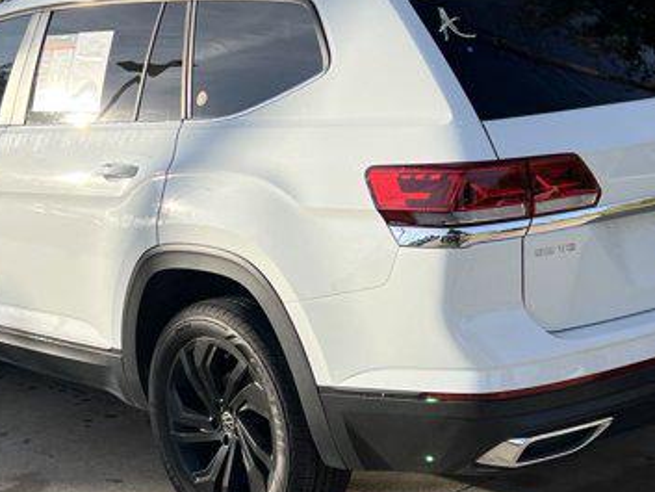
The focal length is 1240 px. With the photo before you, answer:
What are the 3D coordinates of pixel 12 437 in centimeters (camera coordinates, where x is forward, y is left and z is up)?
(502, 130, -79)

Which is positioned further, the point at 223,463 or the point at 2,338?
the point at 2,338

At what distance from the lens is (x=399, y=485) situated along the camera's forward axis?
14.2 feet

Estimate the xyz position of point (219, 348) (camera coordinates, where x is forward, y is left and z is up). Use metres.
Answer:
(3.79, 0.33, -0.31)

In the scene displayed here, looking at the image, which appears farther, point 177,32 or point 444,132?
point 177,32

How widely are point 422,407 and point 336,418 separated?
0.93ft

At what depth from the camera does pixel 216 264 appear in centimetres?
367

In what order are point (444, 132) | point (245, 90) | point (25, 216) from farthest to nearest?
point (25, 216)
point (245, 90)
point (444, 132)

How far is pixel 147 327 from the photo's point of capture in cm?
408

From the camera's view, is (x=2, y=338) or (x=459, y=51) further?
(x=2, y=338)

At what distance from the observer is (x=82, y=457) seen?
475cm

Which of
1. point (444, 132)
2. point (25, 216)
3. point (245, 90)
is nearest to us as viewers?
point (444, 132)

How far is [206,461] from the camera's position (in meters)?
4.04

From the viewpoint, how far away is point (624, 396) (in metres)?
3.32

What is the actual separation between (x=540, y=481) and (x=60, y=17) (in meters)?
2.43

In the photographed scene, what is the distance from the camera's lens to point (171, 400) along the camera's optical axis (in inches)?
158

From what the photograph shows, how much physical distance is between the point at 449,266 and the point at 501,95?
19.5 inches

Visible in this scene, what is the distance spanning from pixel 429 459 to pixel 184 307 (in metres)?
1.09

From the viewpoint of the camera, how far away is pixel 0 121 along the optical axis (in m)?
4.73

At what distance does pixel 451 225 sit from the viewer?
3138mm

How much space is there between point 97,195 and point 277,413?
3.40ft

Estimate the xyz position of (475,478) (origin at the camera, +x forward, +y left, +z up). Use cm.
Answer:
(441, -53, -83)

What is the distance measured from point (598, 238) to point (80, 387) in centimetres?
214
